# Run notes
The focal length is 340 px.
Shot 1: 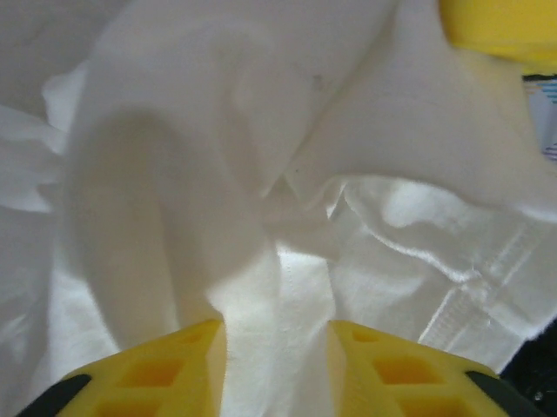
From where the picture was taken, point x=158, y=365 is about 7.1 centimeters away.
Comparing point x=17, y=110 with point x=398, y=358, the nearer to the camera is point x=398, y=358.
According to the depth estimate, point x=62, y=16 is 29.0 centimeters from the camera.
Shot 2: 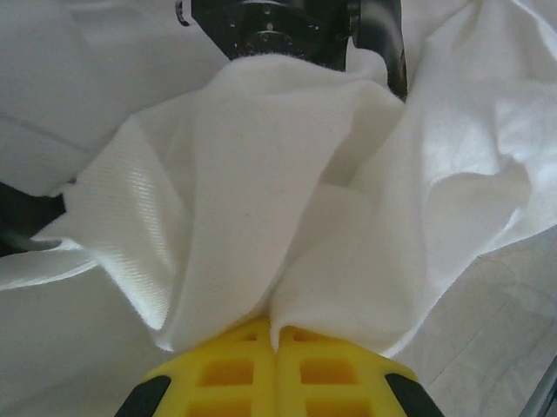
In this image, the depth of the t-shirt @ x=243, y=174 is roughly 8.9 centimeters.
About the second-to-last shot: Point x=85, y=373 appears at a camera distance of 6.4 centimeters.
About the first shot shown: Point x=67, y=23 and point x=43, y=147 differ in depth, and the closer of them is point x=43, y=147.
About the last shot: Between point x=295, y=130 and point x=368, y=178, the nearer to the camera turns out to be point x=295, y=130.
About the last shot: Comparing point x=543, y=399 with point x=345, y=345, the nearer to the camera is point x=345, y=345.
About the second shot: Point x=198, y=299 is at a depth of 8.6 centimeters.
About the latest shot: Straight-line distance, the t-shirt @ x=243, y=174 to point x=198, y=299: 3.4 centimeters.
